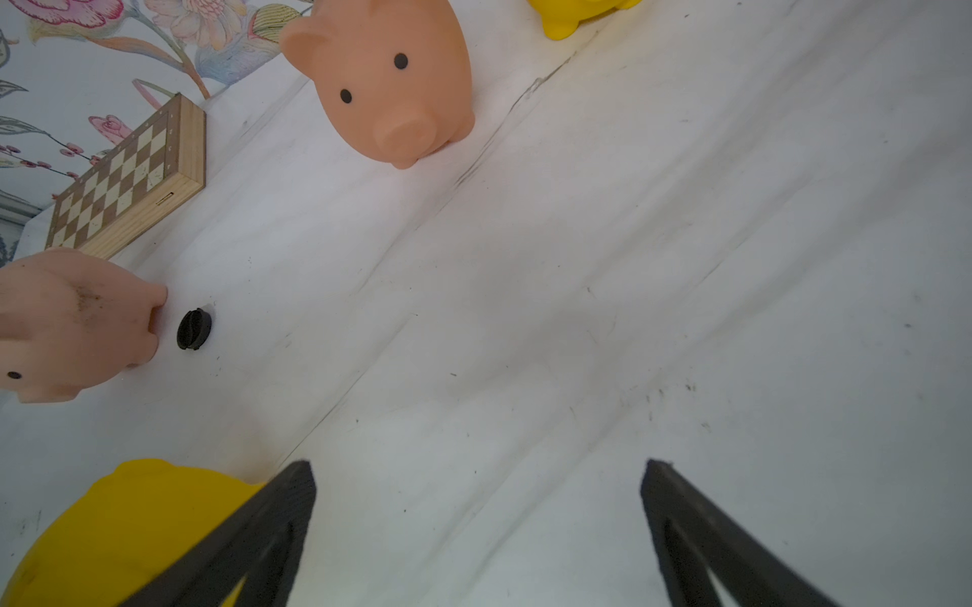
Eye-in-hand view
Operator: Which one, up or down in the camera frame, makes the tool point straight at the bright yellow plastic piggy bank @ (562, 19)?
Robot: up
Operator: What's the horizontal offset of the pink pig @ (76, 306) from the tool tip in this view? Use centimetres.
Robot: left by 32.0
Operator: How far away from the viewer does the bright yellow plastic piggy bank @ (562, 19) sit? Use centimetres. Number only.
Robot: 23.4
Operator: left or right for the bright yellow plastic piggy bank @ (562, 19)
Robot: right
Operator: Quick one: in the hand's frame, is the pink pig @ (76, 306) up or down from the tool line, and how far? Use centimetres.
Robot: down by 4.4
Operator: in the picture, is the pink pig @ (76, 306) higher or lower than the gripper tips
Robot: higher
